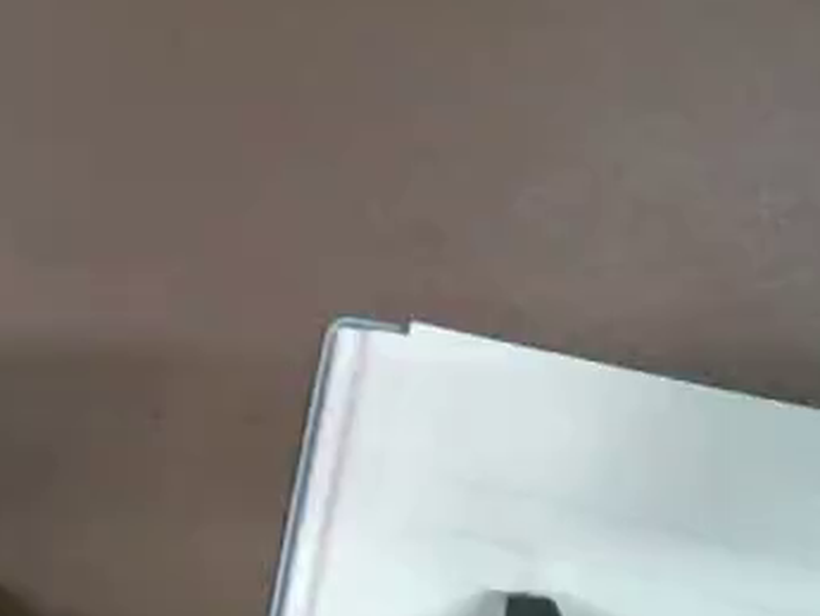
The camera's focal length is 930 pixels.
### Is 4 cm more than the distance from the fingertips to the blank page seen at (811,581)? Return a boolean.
false

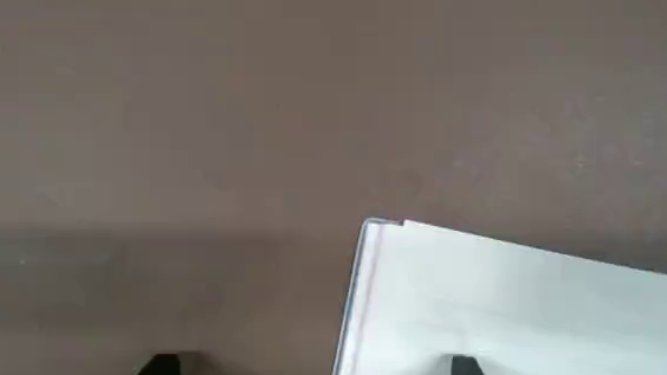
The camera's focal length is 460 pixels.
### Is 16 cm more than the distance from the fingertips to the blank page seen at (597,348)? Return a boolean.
true

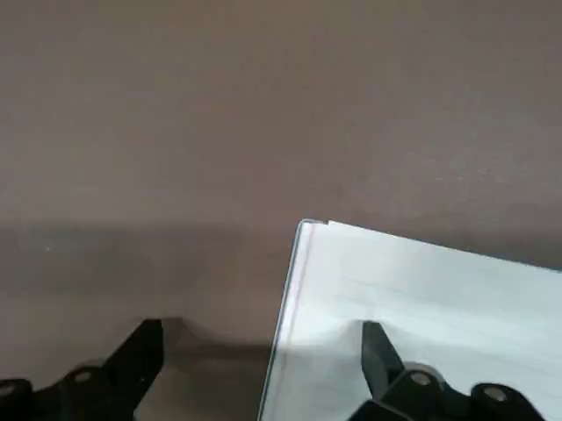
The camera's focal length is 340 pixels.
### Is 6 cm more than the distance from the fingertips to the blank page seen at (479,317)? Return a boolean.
false

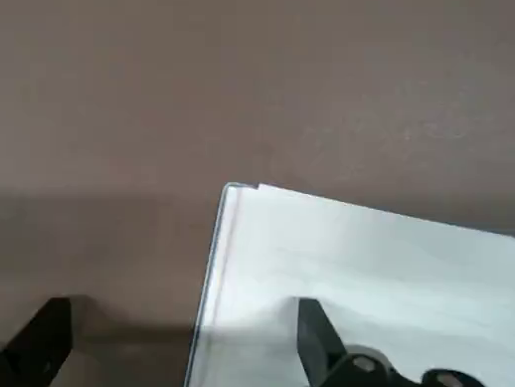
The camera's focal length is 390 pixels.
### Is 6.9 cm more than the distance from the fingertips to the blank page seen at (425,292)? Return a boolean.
false

